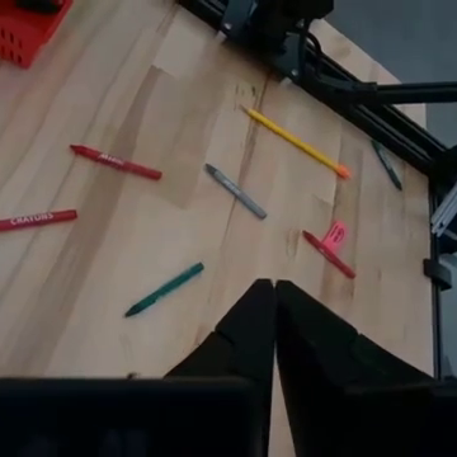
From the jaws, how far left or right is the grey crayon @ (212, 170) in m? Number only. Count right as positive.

-0.044

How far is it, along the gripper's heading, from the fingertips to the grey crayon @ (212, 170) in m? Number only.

0.349

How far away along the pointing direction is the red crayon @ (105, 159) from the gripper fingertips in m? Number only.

0.289

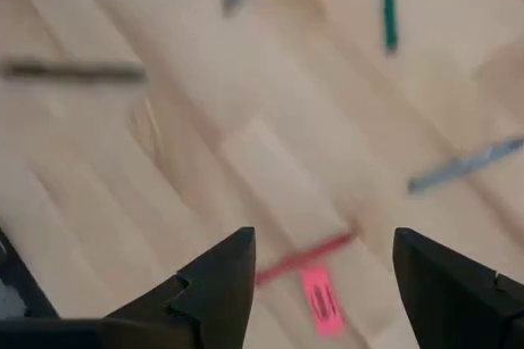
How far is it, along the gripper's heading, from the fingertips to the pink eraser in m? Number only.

0.138

